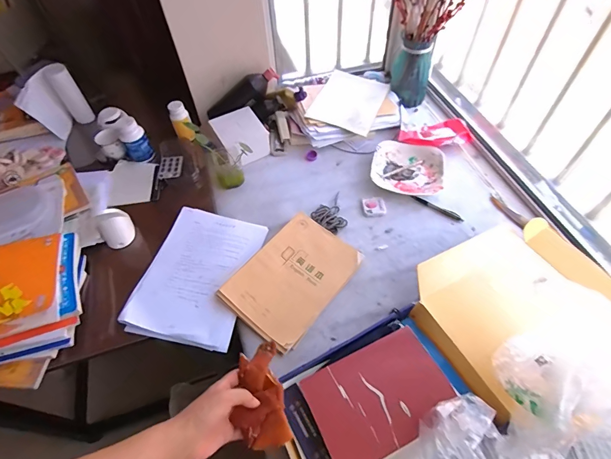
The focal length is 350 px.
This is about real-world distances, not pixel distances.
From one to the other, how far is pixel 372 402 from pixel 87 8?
1.779 meters

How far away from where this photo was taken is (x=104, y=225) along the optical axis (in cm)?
77.6

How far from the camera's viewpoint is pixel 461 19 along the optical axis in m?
1.020

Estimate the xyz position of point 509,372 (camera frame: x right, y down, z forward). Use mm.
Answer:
(303, 211, 526)

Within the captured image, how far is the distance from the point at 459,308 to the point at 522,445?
0.223 metres

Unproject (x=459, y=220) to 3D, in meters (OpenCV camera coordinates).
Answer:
(0.362, -0.020, 0.834)

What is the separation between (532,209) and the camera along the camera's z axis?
80.8cm

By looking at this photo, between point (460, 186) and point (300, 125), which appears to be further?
point (300, 125)

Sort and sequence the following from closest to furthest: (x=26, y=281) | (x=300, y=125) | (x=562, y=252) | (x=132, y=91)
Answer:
1. (x=26, y=281)
2. (x=562, y=252)
3. (x=300, y=125)
4. (x=132, y=91)

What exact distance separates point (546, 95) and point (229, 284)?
83.9 cm

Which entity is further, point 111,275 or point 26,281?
point 111,275

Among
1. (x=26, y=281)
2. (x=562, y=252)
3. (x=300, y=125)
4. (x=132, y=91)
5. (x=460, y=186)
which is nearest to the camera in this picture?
(x=26, y=281)

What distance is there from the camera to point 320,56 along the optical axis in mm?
1155

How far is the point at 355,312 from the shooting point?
0.691 meters

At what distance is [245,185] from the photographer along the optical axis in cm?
90.9

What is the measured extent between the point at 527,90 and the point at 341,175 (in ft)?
1.621

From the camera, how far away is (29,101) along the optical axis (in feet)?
3.121

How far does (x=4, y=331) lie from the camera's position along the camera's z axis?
611mm

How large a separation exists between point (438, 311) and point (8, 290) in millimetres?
782

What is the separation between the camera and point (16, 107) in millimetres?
964

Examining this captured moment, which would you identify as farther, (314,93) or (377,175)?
(314,93)

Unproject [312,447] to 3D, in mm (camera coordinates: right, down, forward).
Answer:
(10, 333, 540)

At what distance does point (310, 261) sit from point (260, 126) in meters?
0.415
